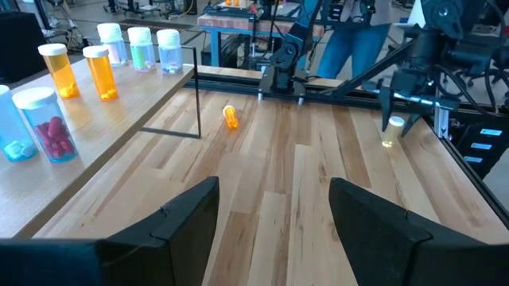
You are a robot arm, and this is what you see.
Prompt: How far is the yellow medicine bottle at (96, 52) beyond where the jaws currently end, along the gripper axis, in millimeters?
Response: About 222 millimeters

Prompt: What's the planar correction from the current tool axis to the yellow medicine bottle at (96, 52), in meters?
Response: 0.198 meters left, then 0.055 meters up

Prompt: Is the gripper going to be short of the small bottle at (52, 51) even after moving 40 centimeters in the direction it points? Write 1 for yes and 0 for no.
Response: 0

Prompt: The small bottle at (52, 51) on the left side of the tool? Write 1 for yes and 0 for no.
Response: 1

